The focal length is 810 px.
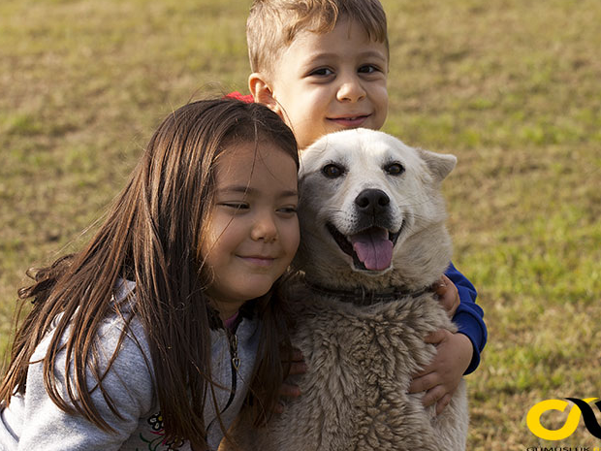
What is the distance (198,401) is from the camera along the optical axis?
2470mm

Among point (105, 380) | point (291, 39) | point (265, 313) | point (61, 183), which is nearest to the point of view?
point (105, 380)

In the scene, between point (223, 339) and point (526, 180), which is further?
point (526, 180)

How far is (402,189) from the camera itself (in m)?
2.87

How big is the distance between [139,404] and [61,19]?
9.49 m

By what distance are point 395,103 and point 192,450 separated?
6925 millimetres

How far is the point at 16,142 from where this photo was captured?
7871mm

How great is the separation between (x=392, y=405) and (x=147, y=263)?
3.06 ft

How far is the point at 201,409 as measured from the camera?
250 centimetres

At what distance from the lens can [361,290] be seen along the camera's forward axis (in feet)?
9.30

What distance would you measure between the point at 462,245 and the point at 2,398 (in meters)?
4.25

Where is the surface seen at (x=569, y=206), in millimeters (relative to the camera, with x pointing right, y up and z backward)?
(2253, 163, -6869)

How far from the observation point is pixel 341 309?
2816 millimetres

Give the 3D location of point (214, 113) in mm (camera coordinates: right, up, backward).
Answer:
(-272, 354, -2563)

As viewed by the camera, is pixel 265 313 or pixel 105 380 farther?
pixel 265 313

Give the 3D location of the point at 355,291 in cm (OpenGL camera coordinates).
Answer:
(19, -23, -284)

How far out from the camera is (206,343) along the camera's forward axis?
2.46m

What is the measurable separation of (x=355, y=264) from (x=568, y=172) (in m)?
5.42

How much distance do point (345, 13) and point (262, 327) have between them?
4.61ft

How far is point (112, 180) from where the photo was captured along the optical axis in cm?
735

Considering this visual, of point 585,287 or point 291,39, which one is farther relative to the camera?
point 585,287

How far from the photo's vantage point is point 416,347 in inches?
109

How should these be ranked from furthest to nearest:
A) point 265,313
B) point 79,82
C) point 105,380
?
point 79,82
point 265,313
point 105,380
